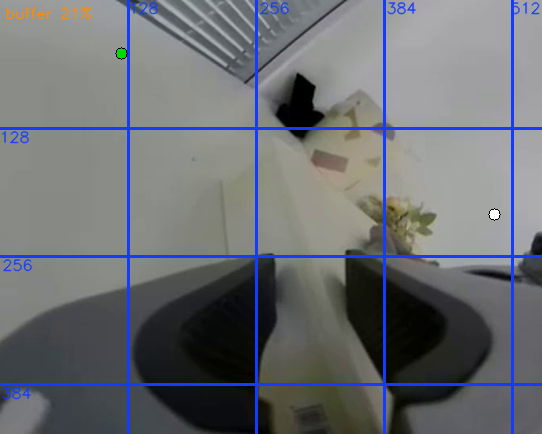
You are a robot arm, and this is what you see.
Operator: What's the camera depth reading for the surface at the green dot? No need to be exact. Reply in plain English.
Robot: Somewhere near 16 centimetres.
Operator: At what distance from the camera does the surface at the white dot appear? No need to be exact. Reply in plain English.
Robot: It's 48 centimetres away.
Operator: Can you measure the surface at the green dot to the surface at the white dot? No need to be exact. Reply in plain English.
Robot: My estimate is 79 centimetres.
